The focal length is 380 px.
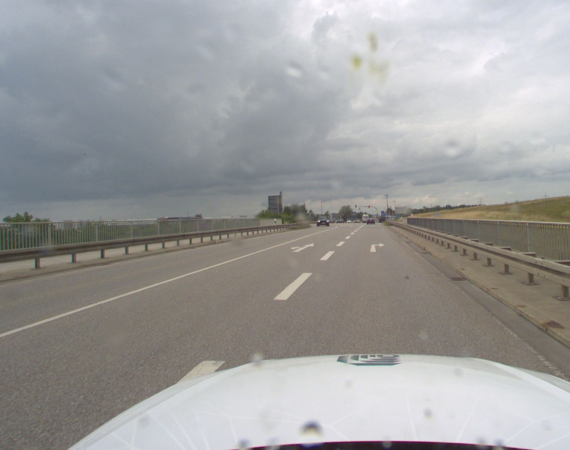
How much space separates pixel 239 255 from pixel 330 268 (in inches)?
238

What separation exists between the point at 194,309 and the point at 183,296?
1.35 metres

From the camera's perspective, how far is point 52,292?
9313 mm

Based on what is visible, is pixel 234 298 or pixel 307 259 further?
pixel 307 259

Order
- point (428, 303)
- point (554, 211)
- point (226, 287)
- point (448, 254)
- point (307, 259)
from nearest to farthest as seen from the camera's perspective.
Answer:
point (428, 303) < point (226, 287) < point (448, 254) < point (307, 259) < point (554, 211)

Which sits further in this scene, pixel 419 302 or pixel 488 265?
pixel 488 265

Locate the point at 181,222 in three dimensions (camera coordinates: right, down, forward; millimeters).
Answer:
(-6351, -197, 26588)

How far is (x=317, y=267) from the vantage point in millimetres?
11574

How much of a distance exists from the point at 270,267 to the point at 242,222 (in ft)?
86.0

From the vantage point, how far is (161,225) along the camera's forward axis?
963 inches

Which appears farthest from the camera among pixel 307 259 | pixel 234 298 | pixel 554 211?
pixel 554 211

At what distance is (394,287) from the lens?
782 cm

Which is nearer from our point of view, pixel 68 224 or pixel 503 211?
pixel 68 224

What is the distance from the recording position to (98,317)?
22.0 ft

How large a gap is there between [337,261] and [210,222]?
19309 mm

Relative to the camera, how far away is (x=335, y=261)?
12809 millimetres

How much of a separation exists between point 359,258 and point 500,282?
6534 millimetres

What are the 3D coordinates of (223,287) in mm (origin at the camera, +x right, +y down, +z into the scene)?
(-1253, 1348, 8944)

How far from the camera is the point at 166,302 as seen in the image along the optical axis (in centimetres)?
760

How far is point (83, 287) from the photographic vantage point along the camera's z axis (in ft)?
31.6

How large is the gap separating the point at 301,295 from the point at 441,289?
279 centimetres

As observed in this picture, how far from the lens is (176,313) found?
6653mm

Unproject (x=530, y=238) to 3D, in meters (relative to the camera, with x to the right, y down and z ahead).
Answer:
(6.12, 0.36, 8.49)
